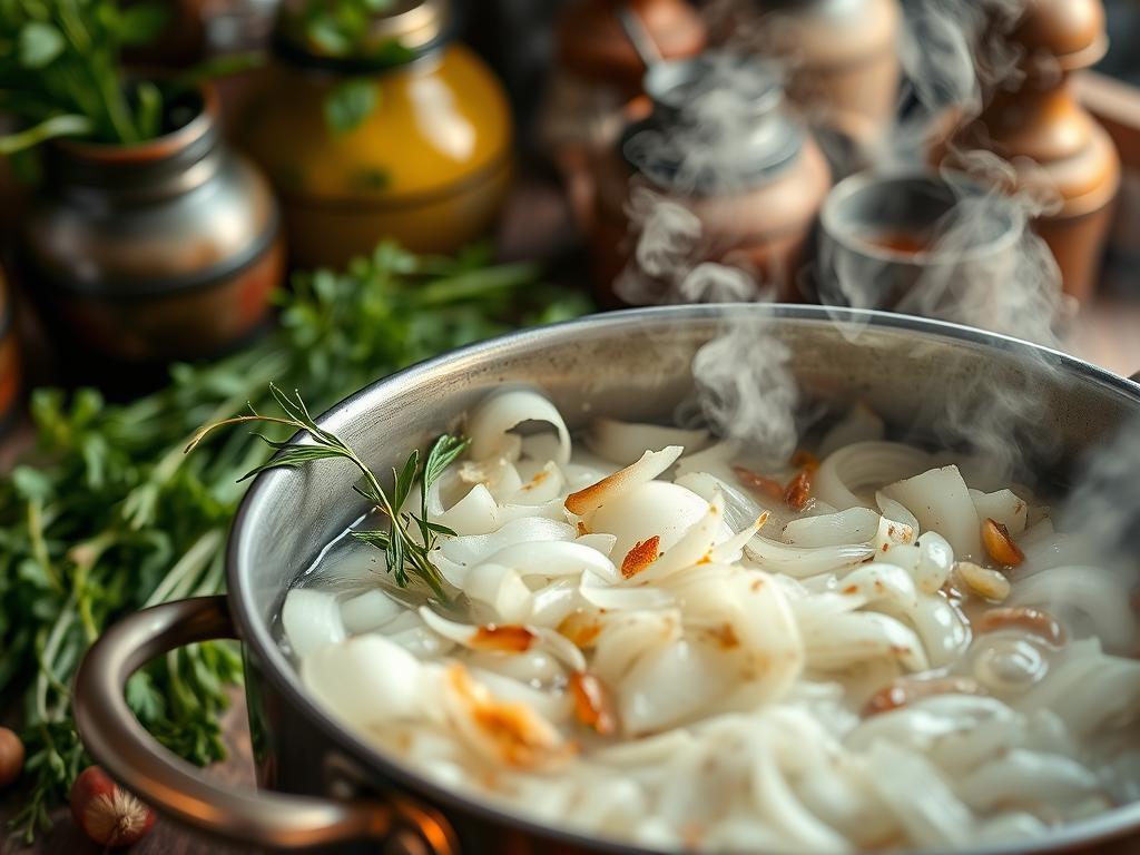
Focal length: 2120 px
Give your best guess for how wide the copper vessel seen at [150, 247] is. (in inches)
4.3 inches
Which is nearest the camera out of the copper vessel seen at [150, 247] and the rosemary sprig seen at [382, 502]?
the rosemary sprig
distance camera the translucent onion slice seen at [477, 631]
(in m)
0.588 metres
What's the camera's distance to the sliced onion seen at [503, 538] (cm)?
63.0 centimetres
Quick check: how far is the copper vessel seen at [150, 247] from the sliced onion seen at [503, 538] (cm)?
31.7 centimetres
